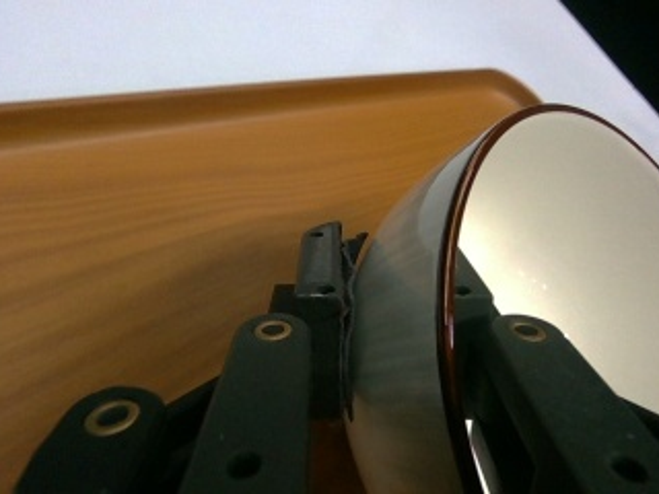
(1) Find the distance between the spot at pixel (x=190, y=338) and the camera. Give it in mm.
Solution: about 132 mm
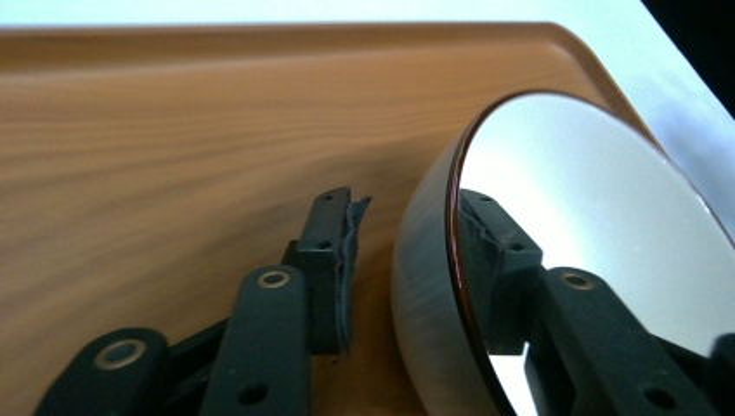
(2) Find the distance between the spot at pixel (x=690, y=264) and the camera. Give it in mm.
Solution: about 150 mm
